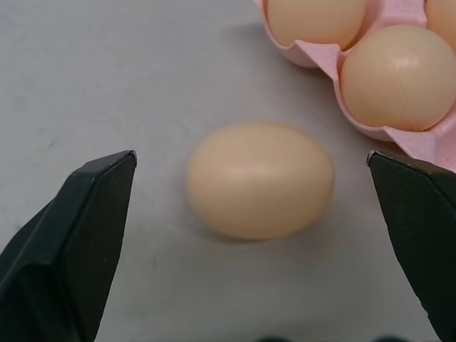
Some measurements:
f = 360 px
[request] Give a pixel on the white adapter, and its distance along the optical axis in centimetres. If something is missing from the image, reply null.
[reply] null
[request] Locate the loose egg with one point. If something is missing from the image, reply null.
[reply] x=260, y=179
